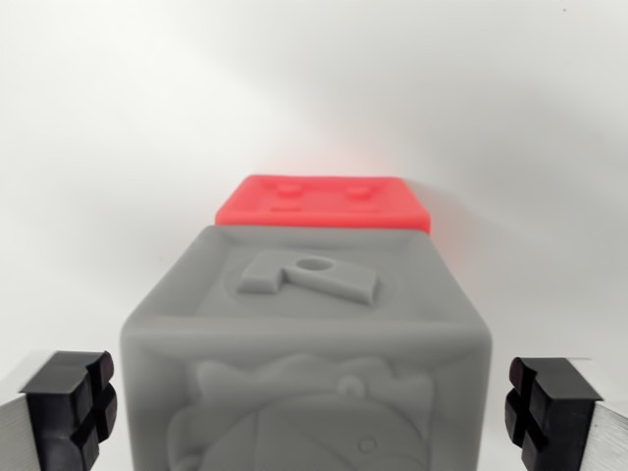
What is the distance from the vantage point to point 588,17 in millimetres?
156

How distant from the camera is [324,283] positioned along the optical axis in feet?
0.298

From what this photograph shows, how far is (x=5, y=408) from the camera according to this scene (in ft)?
0.274

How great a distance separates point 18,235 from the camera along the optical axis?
7.03 inches

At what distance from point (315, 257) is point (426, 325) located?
3.3cm

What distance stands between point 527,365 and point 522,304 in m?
0.086

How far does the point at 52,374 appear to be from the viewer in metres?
0.094

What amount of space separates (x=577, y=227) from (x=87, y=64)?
17.4cm

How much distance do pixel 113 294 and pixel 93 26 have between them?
0.092 meters

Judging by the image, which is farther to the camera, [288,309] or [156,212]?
[156,212]

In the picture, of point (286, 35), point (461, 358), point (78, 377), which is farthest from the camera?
point (286, 35)

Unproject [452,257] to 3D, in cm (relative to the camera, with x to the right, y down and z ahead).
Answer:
(4.7, 0.7, 17.8)

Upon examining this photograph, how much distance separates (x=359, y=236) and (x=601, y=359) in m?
0.128

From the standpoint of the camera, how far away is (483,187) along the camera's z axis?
0.171 meters

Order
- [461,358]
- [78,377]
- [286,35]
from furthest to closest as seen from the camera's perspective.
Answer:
[286,35]
[78,377]
[461,358]

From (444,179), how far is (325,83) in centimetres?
5.1

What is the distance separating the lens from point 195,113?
166mm

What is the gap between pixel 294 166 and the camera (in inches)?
6.69

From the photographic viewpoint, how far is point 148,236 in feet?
0.583

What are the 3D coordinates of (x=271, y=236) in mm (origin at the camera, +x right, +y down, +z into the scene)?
(-12, 0, 115)

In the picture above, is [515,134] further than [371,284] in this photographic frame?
Yes

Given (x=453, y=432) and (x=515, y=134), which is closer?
(x=453, y=432)

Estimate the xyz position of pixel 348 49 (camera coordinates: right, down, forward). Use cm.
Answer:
(0.9, -6.0, 16.0)
